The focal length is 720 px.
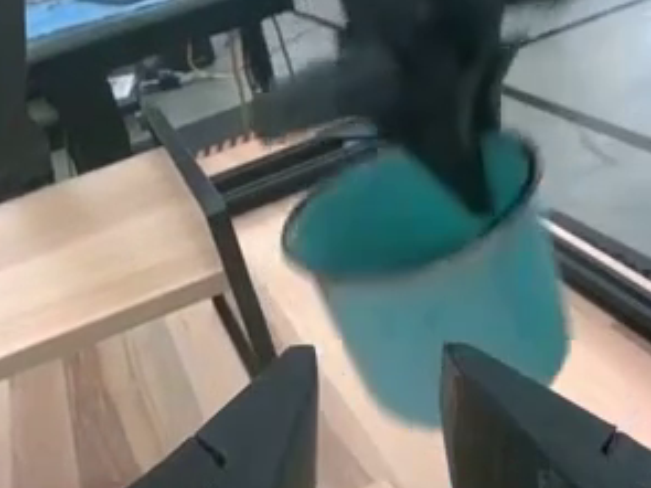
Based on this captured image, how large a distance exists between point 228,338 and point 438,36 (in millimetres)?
325

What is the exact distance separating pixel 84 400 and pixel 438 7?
15.18 inches

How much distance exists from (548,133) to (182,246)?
2428 mm

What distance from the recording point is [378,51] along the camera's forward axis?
0.860ft

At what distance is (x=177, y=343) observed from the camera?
1.829 feet

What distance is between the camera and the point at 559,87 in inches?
115.56

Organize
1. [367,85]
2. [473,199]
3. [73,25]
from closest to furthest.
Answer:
[367,85] → [473,199] → [73,25]

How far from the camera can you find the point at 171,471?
65mm

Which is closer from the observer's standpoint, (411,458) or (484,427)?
(484,427)

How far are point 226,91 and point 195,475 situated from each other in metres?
3.726

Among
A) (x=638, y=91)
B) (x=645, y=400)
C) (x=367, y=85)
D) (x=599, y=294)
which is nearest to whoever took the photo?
(x=367, y=85)

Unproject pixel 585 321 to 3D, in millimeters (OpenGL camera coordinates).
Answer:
(173, -51, -479)

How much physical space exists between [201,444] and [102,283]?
31.0 centimetres

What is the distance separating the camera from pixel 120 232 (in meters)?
0.409

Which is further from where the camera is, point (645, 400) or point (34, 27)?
point (34, 27)

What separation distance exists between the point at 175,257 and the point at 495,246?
6.98 inches

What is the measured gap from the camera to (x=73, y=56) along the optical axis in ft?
3.153

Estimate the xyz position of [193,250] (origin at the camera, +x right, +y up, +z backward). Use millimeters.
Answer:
(-69, -3, -372)

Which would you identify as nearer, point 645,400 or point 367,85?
point 367,85

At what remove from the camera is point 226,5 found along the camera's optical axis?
3.372ft

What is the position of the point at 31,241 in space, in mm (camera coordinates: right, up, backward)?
(-177, 1, -425)

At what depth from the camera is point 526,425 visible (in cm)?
7.8

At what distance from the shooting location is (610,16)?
3470mm
